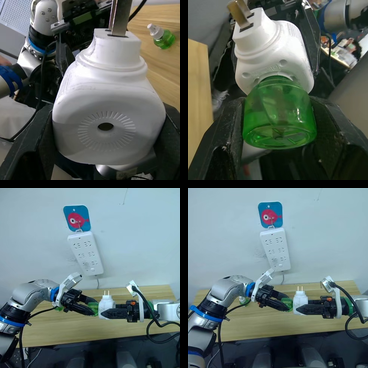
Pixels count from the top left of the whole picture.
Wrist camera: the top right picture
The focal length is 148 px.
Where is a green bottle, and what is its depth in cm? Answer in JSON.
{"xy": [278, 114], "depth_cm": 7.3}
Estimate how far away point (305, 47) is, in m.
0.117
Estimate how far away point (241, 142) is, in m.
0.078
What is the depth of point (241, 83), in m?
0.107
